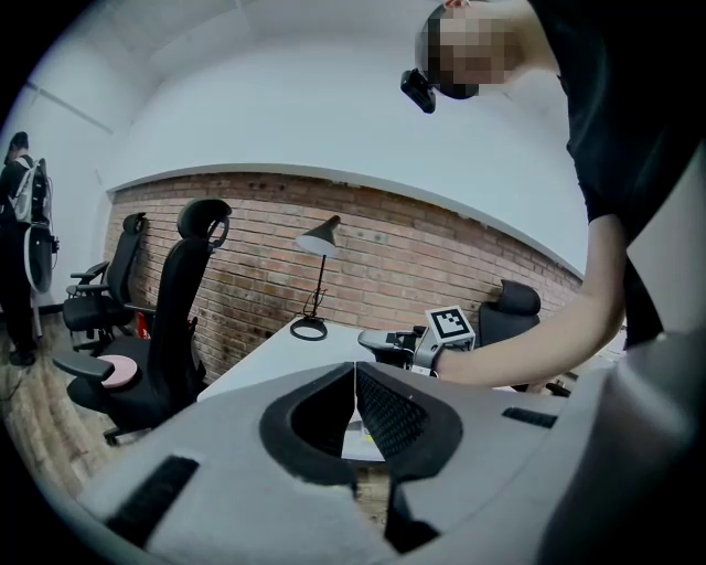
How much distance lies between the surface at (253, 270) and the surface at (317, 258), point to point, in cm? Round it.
34 centimetres.
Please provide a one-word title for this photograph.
Office
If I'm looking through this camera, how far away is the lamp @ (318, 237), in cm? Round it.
49 centimetres.
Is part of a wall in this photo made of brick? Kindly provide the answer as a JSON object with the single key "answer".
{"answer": "yes"}
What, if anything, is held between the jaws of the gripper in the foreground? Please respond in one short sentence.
The gripper is not visibly holding anything between its jaws.
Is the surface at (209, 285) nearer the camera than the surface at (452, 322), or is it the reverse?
The surface at (452, 322).
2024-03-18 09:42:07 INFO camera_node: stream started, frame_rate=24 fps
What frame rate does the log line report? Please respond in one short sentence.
The log line reports a frame rate of 24 fps.
